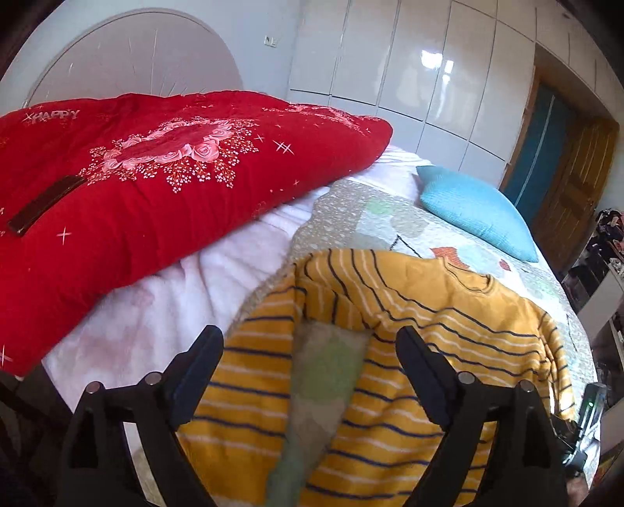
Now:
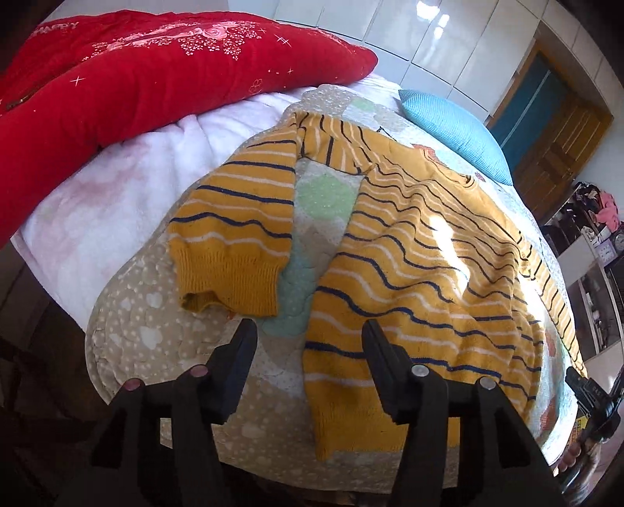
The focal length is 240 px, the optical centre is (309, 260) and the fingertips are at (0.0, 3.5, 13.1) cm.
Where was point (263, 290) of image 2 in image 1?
[257, 483]
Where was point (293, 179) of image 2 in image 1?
[289, 370]
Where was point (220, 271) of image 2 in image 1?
[219, 466]
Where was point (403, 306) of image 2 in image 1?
[387, 493]
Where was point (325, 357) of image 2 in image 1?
out of view
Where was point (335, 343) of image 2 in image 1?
out of view
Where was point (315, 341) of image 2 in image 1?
out of view
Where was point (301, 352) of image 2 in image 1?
out of view
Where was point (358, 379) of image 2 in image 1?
out of view
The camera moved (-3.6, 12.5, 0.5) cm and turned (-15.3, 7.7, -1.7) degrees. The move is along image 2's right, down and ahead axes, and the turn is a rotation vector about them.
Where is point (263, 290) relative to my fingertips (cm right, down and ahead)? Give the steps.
In image 1: (257, 483)
Lens distortion: too large to triangulate
Estimated depth ≈ 16.0 cm
Right of the camera = (x − centre x) × depth / focal length = (263 − 309) × 16.0 / 240 = -3.1 cm
Down from the camera = (y − centre y) × depth / focal length = (290 − 260) × 16.0 / 240 = 2.0 cm
From the fingertips = (right, down, depth) − fingertips = (-3.1, 2.0, 16.0) − (0.0, 3.5, 13.1) = (-3.1, -1.5, 2.9) cm
Between the fingers? no
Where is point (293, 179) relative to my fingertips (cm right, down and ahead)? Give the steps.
In image 1: (289, 370)
Lens distortion: too large to triangulate
Estimated depth ≈ 22.9 cm
Right of the camera ≈ -1.6 cm
Down from the camera ≈ -8.0 cm
From the fingertips = (right, down, depth) − fingertips = (-1.6, -8.0, 22.9) − (0.0, 3.5, 13.1) = (-1.6, -11.5, 9.8) cm
Between the fingers? no
